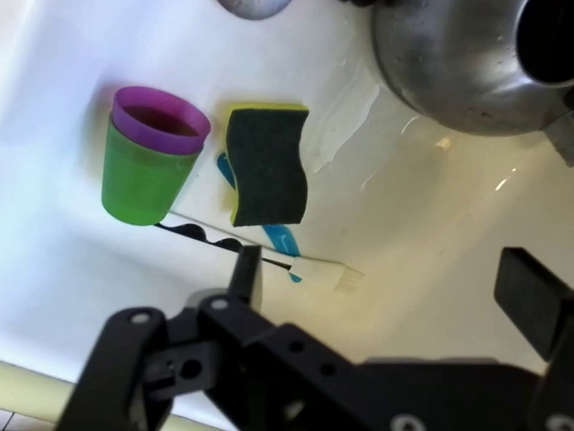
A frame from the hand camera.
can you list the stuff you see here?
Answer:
stacked cups, sponge, utensils, metal vessel, black gripper
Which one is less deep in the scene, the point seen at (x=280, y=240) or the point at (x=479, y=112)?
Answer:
point at (x=479, y=112)
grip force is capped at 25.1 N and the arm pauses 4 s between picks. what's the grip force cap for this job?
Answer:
25.1 N
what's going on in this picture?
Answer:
a black gripper is over a white sink-like basin holding stacked cups, a sponge, some utensils and a metal pot or kettle.
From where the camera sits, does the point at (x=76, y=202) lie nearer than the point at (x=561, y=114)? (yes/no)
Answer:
No
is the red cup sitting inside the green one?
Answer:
it's purple, not red, but yes
